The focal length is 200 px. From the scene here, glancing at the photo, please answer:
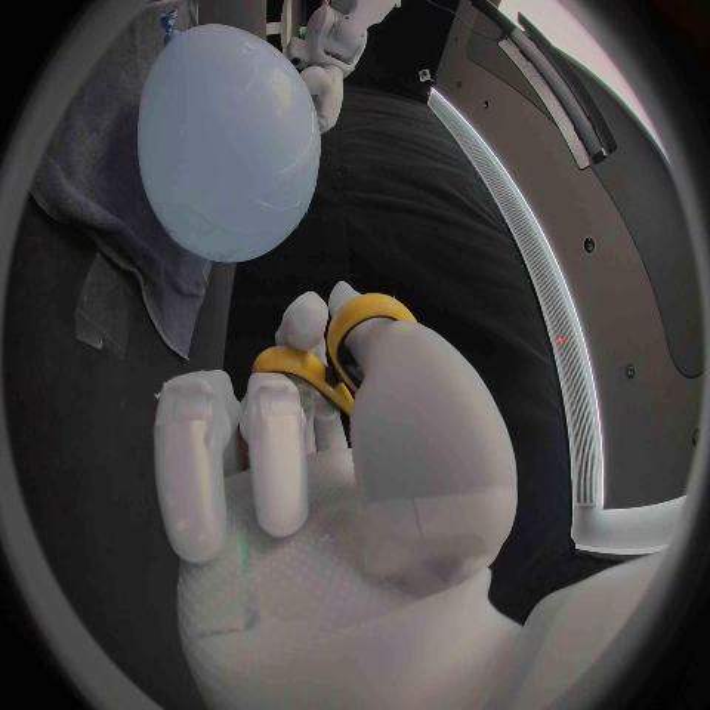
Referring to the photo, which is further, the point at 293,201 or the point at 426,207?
the point at 426,207

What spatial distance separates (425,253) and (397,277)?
21.9 cm

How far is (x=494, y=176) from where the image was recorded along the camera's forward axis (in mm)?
1096

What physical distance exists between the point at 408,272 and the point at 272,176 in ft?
2.64

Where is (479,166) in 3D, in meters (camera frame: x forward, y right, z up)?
(1.192, 1.116, 1.295)

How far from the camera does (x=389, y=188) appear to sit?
964 millimetres

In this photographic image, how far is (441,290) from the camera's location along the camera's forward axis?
847 millimetres

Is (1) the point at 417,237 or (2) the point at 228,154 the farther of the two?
(1) the point at 417,237

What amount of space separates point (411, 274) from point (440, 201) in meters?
0.57

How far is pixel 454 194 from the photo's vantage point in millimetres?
1074

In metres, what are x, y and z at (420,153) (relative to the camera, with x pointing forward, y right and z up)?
(1.146, 0.534, 1.216)

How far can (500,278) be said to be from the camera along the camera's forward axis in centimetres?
95.5

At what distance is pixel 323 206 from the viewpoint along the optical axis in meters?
0.85

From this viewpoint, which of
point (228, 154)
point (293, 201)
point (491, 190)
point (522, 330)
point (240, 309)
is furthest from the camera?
point (491, 190)

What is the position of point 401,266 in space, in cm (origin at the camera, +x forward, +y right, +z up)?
(83.7, 23.1, 31.4)

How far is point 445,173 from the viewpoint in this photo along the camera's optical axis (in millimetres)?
1127

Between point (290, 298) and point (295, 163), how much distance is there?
61.7 centimetres

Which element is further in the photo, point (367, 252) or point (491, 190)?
point (491, 190)

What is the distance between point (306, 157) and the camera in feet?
0.45

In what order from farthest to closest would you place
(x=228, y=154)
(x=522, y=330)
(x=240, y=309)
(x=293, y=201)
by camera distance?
(x=522, y=330)
(x=240, y=309)
(x=293, y=201)
(x=228, y=154)

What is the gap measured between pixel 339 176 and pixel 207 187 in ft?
3.52

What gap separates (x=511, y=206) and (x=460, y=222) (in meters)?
0.58

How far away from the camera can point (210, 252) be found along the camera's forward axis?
14.7cm
